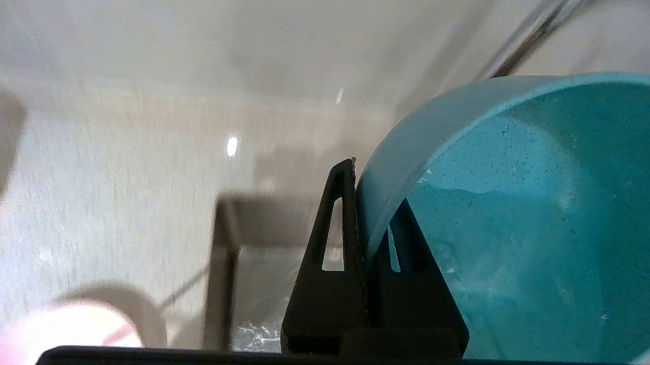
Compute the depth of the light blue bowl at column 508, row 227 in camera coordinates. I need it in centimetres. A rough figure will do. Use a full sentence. Relative to the camera, the light blue bowl at column 508, row 227 sits at a depth of 16 cm.
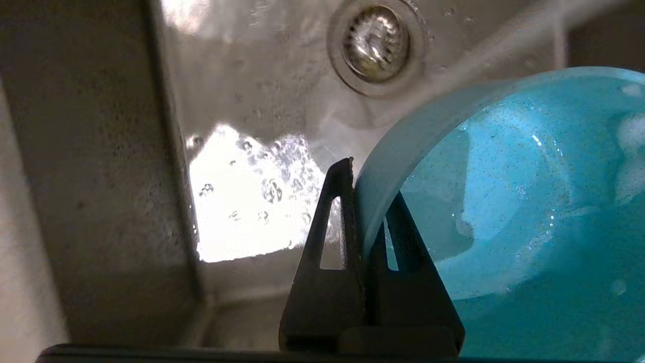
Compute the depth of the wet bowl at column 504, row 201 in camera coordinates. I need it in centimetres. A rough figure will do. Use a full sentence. Relative to the camera, the wet bowl at column 504, row 201 sits at a depth of 15 cm.
